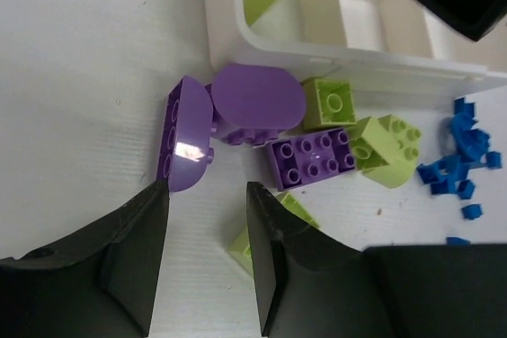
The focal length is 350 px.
Is the purple brick @ x=258, y=101 or the purple lego @ x=186, y=154 located closer to the gripper's fingertips?
Answer: The purple lego
From the camera's view, is the lime brick @ x=328, y=96 to the left of my hand? (yes/no)
Answer: No
vertically in the picture, does the lime brick @ x=328, y=96 go down or up to reach the purple lego @ x=186, y=154?
Answer: Down
Will moving the gripper forward by 5.1 cm overshoot the lime brick @ x=328, y=96 at the fingertips? (yes/no)
Answer: No
